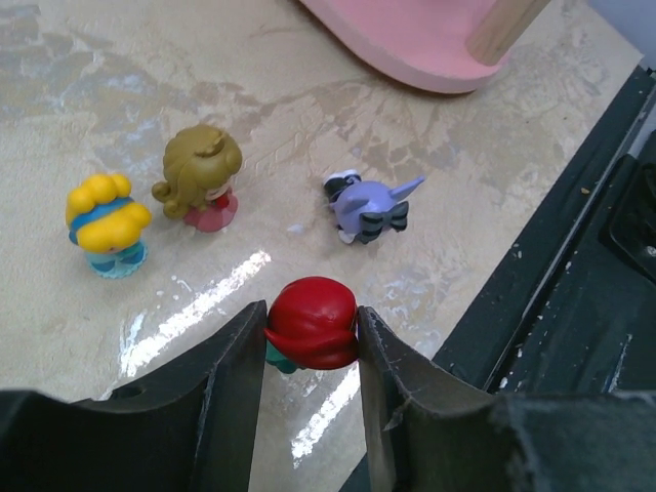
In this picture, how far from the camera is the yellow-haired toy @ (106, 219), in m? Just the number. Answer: 0.153
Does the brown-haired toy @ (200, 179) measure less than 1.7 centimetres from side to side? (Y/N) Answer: N.
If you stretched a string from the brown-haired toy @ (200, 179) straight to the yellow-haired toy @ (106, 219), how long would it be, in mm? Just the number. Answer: 42
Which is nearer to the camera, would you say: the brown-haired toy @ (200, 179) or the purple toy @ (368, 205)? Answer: brown-haired toy
